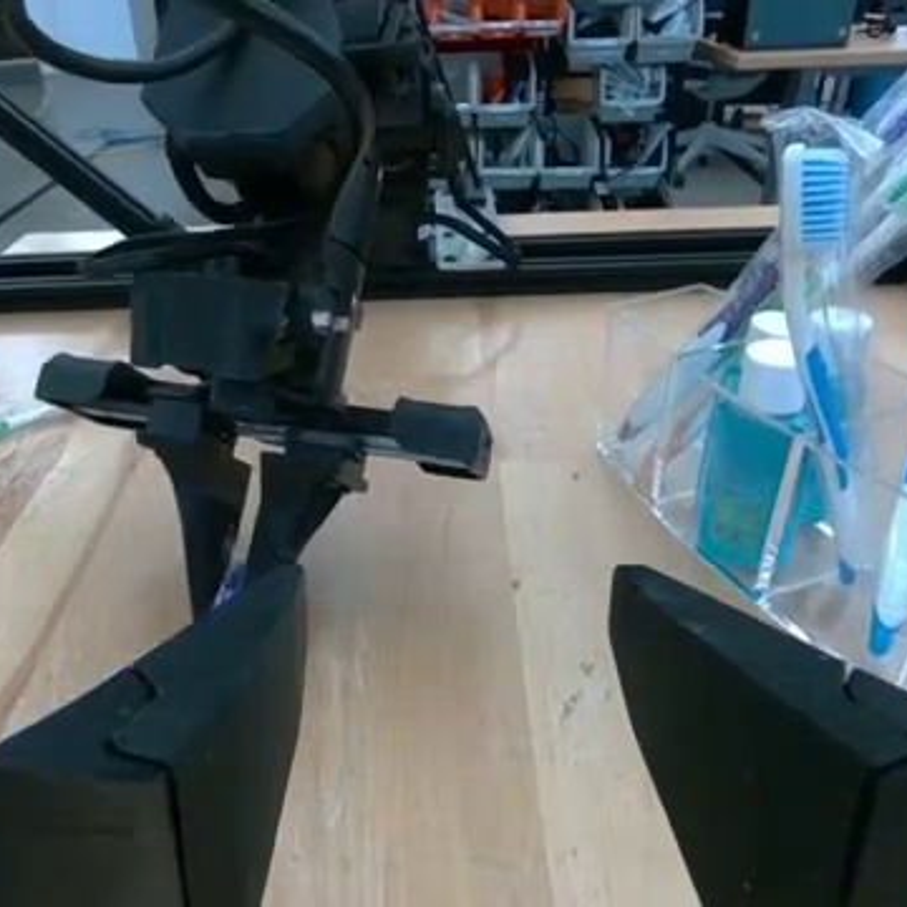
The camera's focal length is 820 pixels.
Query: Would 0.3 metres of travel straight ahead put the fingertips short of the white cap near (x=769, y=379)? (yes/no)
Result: No.
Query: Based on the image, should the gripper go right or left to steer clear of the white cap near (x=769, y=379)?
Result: Left.
